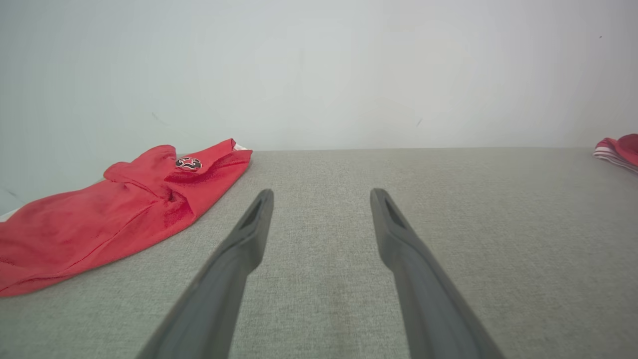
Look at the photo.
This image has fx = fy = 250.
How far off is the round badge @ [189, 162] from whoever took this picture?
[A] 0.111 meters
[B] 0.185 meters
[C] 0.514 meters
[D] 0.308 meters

[D]

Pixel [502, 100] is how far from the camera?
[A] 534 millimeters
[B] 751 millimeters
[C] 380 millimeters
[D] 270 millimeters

[A]

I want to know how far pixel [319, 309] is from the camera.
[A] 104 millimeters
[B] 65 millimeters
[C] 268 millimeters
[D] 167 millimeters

[D]

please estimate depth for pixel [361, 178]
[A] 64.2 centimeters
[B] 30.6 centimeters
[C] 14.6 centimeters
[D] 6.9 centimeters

[B]

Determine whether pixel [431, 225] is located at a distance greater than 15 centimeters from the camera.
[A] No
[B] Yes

[B]

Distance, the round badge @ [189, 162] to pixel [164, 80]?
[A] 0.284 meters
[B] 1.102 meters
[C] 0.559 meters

[A]

